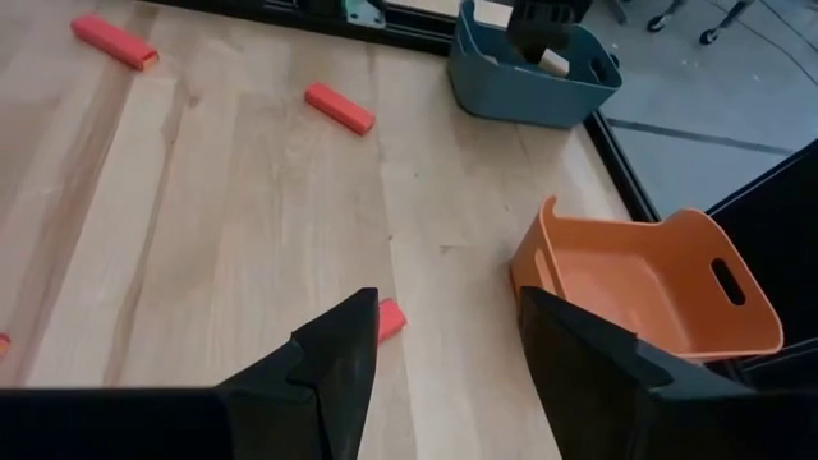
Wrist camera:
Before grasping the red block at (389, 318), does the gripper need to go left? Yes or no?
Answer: yes
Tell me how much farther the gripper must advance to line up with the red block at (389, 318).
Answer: roughly 0.175 m
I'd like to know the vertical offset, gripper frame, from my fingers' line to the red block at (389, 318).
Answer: 0.116 m down
